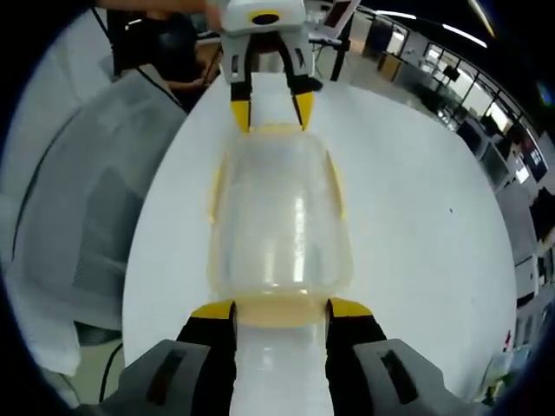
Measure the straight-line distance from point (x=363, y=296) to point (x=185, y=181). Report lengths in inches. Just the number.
11.7
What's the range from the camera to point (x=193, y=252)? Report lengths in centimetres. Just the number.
20.4
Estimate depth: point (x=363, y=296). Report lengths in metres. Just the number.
0.194
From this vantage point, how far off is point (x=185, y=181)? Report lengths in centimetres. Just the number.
25.0
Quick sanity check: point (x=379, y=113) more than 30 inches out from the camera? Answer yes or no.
No.
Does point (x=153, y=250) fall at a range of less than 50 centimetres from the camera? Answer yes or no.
Yes.
